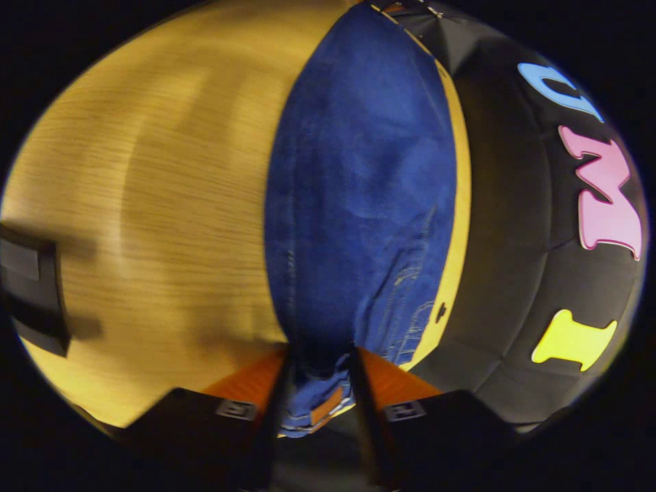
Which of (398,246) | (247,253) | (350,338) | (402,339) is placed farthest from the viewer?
(402,339)

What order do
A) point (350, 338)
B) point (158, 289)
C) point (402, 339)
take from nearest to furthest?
point (158, 289) → point (350, 338) → point (402, 339)

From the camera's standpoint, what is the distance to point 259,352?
11.8 centimetres

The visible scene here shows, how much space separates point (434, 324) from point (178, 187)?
52.5 centimetres

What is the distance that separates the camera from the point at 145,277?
0.070m

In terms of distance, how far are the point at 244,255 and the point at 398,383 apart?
105mm

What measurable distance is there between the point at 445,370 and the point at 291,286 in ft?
2.250

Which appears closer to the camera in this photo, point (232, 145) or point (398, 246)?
point (232, 145)

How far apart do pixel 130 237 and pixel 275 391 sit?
0.095m

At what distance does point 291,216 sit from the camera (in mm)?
115

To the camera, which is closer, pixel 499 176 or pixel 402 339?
pixel 402 339

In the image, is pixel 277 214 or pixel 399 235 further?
pixel 399 235

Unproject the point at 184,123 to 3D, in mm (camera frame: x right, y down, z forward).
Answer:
(-64, -64, 68)

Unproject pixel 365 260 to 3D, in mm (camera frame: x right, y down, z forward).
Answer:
(28, 12, 157)

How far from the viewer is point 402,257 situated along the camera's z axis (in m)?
0.200

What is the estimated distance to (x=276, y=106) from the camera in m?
0.099

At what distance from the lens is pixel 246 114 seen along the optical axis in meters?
0.088

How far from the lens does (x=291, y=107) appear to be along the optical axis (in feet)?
0.335

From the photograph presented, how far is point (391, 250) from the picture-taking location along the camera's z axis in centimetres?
18.4

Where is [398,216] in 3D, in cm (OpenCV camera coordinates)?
(6.1, -2.9, 18.0)

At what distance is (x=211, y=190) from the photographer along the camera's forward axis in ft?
0.285

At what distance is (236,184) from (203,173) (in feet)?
0.058

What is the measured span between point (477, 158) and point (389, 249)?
595 millimetres
